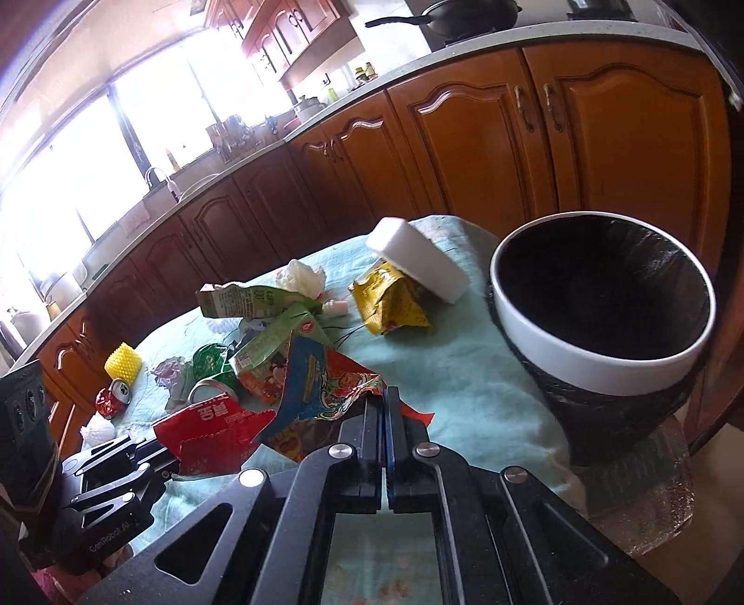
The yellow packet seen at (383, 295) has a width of 4.5 centimeters.
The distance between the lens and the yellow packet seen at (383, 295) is 21.5 centimeters.
